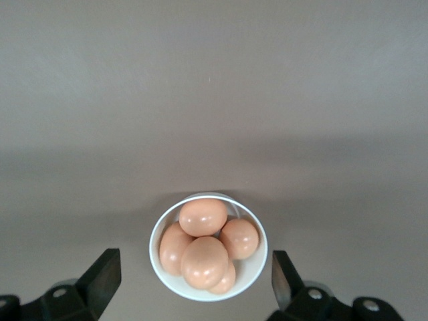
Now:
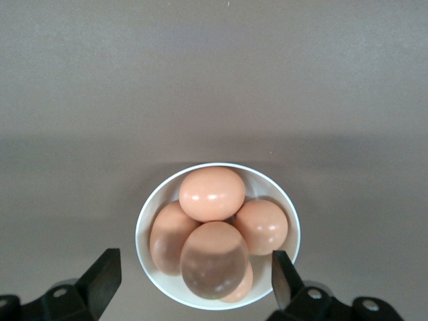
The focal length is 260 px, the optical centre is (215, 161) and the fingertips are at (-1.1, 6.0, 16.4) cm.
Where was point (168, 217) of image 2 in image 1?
[172, 234]
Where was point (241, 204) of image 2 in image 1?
[224, 222]
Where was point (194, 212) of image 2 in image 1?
[190, 230]
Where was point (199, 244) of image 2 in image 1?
[193, 253]
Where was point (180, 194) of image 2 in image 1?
[180, 218]
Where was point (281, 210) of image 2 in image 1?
[254, 226]
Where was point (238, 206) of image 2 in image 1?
[222, 224]
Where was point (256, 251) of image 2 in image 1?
[236, 256]
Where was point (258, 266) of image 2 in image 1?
[239, 267]
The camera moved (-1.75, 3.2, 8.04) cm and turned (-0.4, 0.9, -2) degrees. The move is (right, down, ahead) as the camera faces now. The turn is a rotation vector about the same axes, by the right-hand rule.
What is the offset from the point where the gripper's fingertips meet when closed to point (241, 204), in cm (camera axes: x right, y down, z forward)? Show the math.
Same point in image 1: (224, 222)
Lens distortion: small
With the camera's turn undone = (224, 222) rotated by (0.4, -0.9, 2) degrees = (218, 220)
Parallax in x = 218 - 241 = -23 px
Pixels from centre = 218 - 215 = 3 px
Depth = (focal length × move right - pixels from centre × move ahead) / parallax = (260 × (-1.75) - 3 × 8.04) / (-23) = (-455 - 24.12) / (-23) = -479.12 / (-23) = 20.8 cm
Right of the camera = (x - centre x) × depth / focal length = (241 - 215) × 20.8 / 260 = 2.1 cm
Down from the camera = (y - centre y) × depth / focal length = (204 - 161) × 20.8 / 260 = 3.4 cm
Offset = (right, down, depth) - fingertips = (2.1, 3.4, 20.8) - (-1.1, 6.0, 16.4) = (3.2, -2.6, 4.4) cm
Would the fingertips close on that exact spot? no
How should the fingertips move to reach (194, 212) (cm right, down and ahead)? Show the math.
Same point in image 1: (190, 230)
Lens distortion: small
With the camera's turn undone = (190, 230) rotated by (0.4, -0.9, 2) degrees = (184, 227)
Parallax in y = 227 - 212 = 15 px
Pixels from centre = 227 - 161 = 66 px
Depth = (focal length × move down - pixels from centre × move ahead) / parallax = (260 × 3.2 - 66 × 8.04) / 15 = (832 - 530.64) / 15 = 301.36 / 15 = 20.1 cm
Right of the camera = (x - centre x) × depth / focal length = (194 - 215) × 20.1 / 260 = -1.6 cm
Down from the camera = (y - centre y) × depth / focal length = (212 - 161) × 20.1 / 260 = 3.9 cm
Offset = (right, down, depth) - fingertips = (-1.6, 3.9, 20.1) - (-1.1, 6.0, 16.4) = (-0.5, -2.1, 3.7) cm
Would the fingertips close on that exact spot? no
